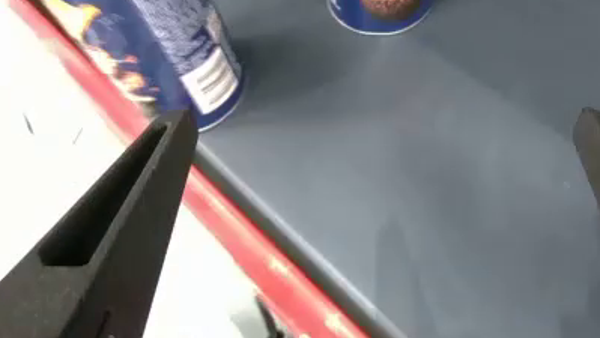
**Question:** How far away does the surface at (415, 158) sit from the point where this was shot? Give it in m.
**Answer:** The surface at (415, 158) sits 0.239 m from the camera.

**Question:** When you look at this picture and think about how far things are from the camera, which would you say is nearer, the surface at (74, 292) or the surface at (301, 223)?
**Answer:** Of the surface at (74, 292) and the surface at (301, 223), nearest the camera position is the surface at (74, 292).

**Question:** Which object lies further away from the lens, the surface at (142, 60) or the surface at (322, 5)?
**Answer:** From the camera's viewpoint, the farther of the surface at (142, 60) and the surface at (322, 5) is the surface at (322, 5).

**Question:** please estimate depth for the surface at (293, 244)
Give it in m.
**Answer:** Along the camera's viewing axis, the surface at (293, 244) is 0.230 m out.

**Question:** How far into the scene is the surface at (462, 104), counting from the camera? Give it in m.
**Answer:** In camera coordinates, the surface at (462, 104) has a depth of 0.248 m.

